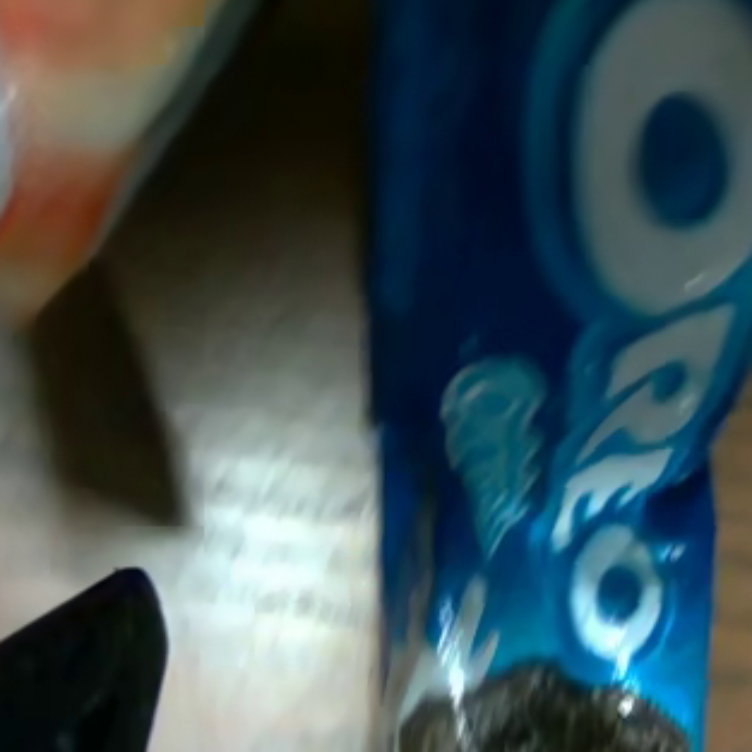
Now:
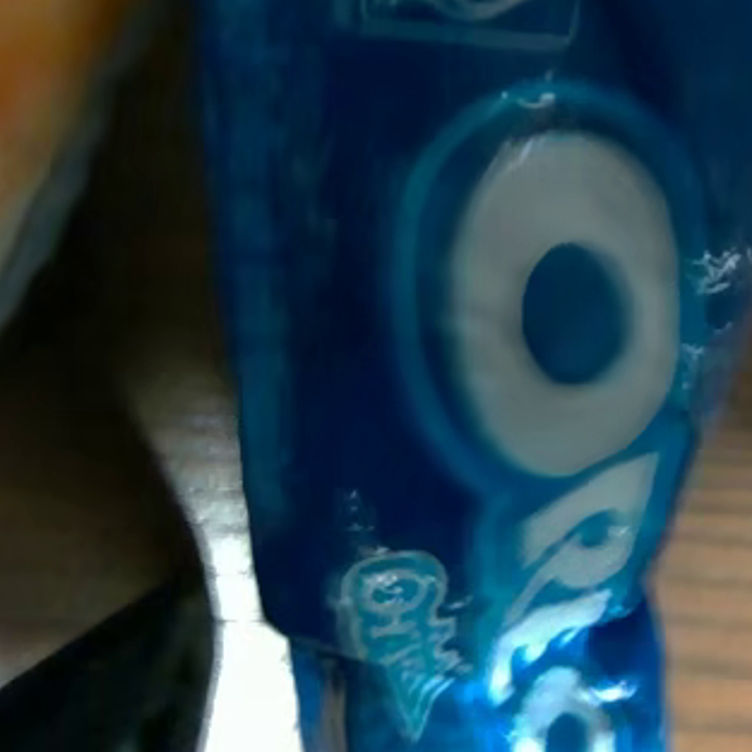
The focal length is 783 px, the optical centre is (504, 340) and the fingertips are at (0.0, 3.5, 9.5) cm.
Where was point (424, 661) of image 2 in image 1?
[506, 477]
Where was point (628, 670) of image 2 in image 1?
[680, 535]
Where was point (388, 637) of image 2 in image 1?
[477, 448]
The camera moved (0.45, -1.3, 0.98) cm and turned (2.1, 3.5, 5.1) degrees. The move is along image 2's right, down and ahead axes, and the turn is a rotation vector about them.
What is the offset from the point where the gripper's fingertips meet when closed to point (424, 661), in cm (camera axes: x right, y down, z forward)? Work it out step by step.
Match in image 1: (506, 477)
Lens distortion: small
With the camera's turn undone = (506, 477) rotated by (-2.1, -3.5, -5.1) degrees = (472, 508)
Parallax in y = 508 − 661 = -153 px
Pixels from centre = 508 − 340 = 168 px
Depth = (focal length × move down − pixels from centre × move ahead) / parallax = (783 × (-1.3) − 168 × 0.98) / (-153) = (-1017.9 − 164.64) / (-153) = -1182.54 / (-153) = 7.7 cm
Right of the camera = (x − centre x) × depth / focal length = (424 − 504) × 7.7 / 783 = -0.8 cm
Down from the camera = (y − centre y) × depth / focal length = (661 − 340) × 7.7 / 783 = 3.2 cm
Offset = (right, down, depth) − fingertips = (-0.8, 3.2, 7.7) − (0.0, 3.5, 9.5) = (-0.8, -0.3, -1.8) cm
Would closing now pinch that exact spot? yes
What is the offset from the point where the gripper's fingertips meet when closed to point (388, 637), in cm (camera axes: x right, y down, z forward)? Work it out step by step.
Match in image 1: (477, 448)
Lens distortion: small
With the camera's turn undone = (477, 448) rotated by (-2.1, -3.5, -5.1) degrees = (440, 482)
Parallax in y = 482 − 637 = -155 px
Pixels from centre = 482 − 340 = 142 px
Depth = (focal length × move down − pixels from centre × move ahead) / parallax = (783 × (-1.3) − 142 × 0.98) / (-155) = (-1017.9 − 139.16) / (-155) = -1157.06 / (-155) = 7.5 cm
Right of the camera = (x − centre x) × depth / focal length = (388 − 504) × 7.5 / 783 = -1.1 cm
Down from the camera = (y − centre y) × depth / focal length = (637 − 340) × 7.5 / 783 = 2.8 cm
Offset = (right, down, depth) − fingertips = (-1.1, 2.8, 7.5) − (0.0, 3.5, 9.5) = (-1.1, -0.7, -2.0) cm
Would closing now pinch that exact spot? maybe
